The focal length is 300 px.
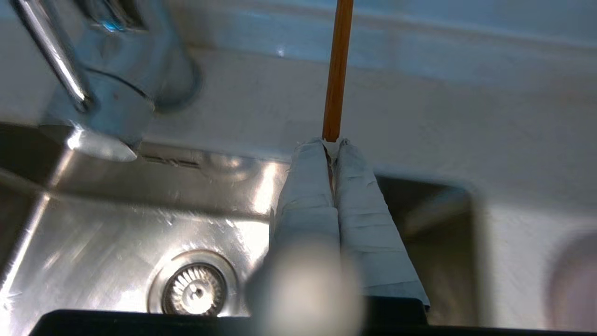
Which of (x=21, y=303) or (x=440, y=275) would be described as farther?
(x=21, y=303)

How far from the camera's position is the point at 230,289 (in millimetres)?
395

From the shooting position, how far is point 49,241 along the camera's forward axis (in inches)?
15.91

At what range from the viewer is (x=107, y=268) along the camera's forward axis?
0.397 m

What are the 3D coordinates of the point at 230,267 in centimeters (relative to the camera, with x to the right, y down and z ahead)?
(-9.3, 13.2, 40.5)

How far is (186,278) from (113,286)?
95 millimetres

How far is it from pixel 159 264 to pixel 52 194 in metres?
0.190

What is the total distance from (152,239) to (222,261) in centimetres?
10.2

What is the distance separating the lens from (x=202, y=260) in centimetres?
40.5

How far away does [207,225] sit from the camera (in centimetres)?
42.1

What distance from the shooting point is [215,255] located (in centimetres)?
40.9

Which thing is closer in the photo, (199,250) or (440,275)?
(440,275)

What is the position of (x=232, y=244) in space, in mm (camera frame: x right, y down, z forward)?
(-92, 102, 415)

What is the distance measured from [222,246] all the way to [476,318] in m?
0.308

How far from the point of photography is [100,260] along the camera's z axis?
400 mm

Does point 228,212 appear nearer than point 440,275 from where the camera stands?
No

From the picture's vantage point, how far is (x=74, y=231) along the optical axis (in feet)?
1.346
